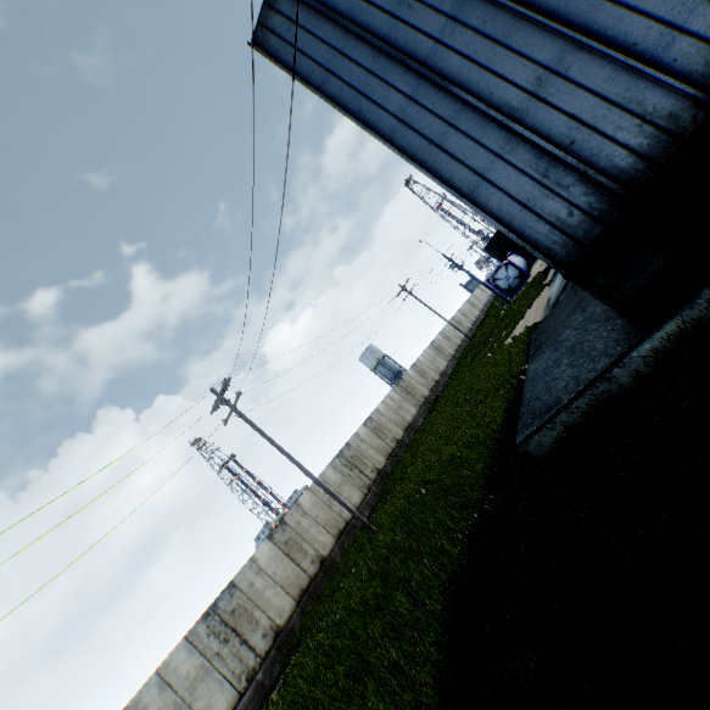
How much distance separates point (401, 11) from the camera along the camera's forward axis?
7.51 metres

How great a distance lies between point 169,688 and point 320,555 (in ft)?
24.9

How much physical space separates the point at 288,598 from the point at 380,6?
20.3m

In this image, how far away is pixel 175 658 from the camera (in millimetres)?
14051

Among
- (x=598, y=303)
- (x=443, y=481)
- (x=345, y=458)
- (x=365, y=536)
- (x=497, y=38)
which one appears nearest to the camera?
(x=497, y=38)

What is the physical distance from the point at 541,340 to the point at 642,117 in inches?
290

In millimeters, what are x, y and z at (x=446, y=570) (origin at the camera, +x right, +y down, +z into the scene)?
(1818, 4258, 7741)

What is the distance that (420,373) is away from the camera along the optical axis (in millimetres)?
37345

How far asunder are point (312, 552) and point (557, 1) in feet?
68.4

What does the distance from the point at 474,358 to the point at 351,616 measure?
2233cm

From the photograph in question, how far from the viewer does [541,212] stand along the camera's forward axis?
22.1 ft

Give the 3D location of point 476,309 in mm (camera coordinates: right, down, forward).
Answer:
(19130, -7024, 60468)

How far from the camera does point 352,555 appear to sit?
17801mm

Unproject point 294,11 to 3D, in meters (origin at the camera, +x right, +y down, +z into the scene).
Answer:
(-1.40, -7.98, 8.95)

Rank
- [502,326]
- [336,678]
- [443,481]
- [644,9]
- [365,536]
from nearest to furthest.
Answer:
[644,9] → [336,678] → [443,481] → [365,536] → [502,326]

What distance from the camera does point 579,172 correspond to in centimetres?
631

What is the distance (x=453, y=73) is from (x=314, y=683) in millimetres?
14280

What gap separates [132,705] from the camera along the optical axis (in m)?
12.7

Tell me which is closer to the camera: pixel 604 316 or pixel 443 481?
pixel 604 316

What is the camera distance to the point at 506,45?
21.6ft

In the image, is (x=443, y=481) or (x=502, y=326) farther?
(x=502, y=326)

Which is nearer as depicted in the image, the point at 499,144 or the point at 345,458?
the point at 499,144

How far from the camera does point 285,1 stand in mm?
9043
